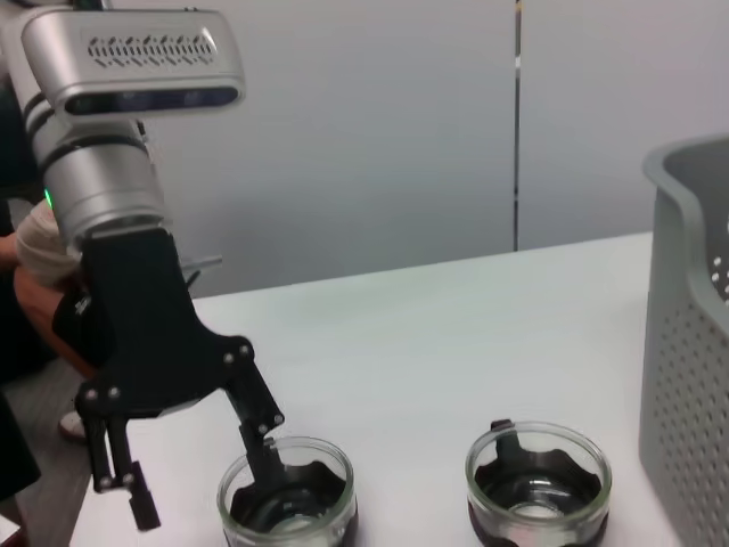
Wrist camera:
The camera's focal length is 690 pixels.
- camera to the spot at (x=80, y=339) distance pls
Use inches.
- 58.6 in.
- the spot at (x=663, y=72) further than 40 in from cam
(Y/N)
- N.
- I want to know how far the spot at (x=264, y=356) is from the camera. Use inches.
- 23.1 in.
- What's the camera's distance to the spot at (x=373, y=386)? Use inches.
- 21.0 in.
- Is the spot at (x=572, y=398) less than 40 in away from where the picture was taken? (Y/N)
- Y.
